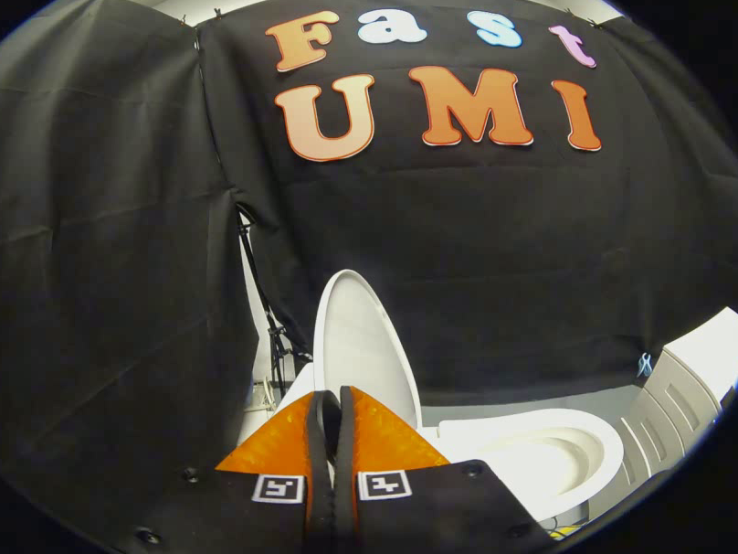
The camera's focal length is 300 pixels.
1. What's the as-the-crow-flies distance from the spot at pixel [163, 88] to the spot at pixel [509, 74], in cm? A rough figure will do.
Approx. 120 centimetres
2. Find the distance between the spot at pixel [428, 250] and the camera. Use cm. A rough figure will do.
Approx. 105 centimetres
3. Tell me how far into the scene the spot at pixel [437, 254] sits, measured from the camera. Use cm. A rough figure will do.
Approx. 105 centimetres
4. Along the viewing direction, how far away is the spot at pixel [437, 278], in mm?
Approx. 1087 millimetres
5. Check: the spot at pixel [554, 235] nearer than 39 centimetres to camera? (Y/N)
N
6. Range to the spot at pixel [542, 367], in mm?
Approx. 1167 millimetres
